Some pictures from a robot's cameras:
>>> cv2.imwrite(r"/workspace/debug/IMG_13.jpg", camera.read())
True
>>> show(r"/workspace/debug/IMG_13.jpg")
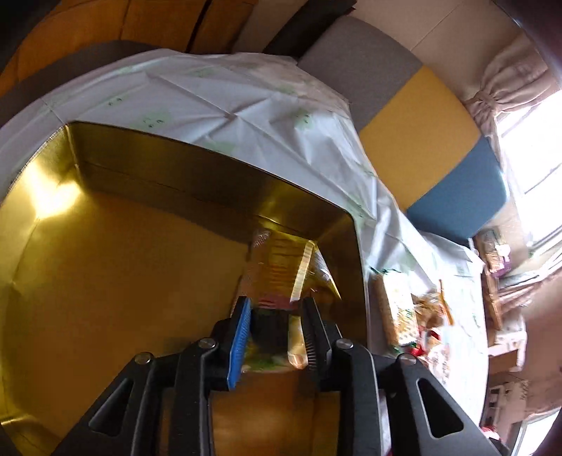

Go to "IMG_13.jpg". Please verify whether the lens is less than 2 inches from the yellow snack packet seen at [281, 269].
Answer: no
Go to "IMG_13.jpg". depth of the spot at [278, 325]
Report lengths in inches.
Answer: 4.6 inches
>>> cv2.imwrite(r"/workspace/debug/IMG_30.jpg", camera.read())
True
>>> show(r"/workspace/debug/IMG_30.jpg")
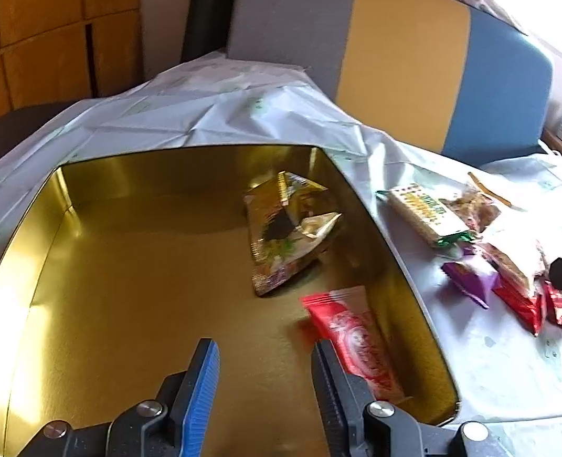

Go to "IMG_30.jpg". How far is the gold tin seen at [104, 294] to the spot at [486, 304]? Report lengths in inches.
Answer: 12.1 inches
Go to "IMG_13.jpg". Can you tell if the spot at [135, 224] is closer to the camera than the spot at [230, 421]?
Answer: no
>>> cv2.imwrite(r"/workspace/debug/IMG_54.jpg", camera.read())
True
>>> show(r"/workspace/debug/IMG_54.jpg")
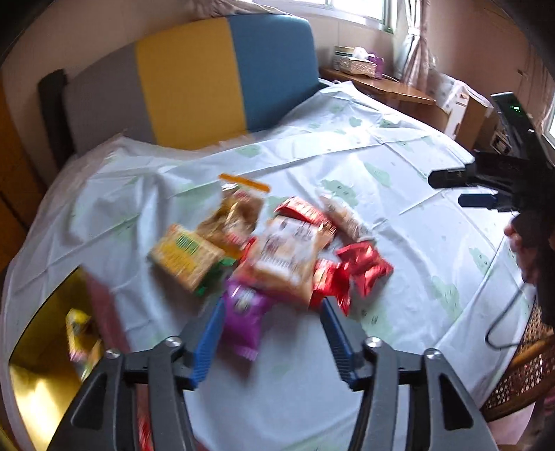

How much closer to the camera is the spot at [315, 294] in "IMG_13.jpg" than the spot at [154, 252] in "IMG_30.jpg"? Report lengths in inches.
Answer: 4.4 inches
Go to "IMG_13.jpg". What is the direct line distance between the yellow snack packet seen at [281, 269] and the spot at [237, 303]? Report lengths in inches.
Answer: 1.5 inches
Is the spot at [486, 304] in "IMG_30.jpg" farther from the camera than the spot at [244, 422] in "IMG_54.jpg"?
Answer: yes
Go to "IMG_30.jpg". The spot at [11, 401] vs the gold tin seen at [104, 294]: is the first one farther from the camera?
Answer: no
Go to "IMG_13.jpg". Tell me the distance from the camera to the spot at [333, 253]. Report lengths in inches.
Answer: 7.2 inches
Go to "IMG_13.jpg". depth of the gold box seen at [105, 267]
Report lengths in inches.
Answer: 4.6 inches
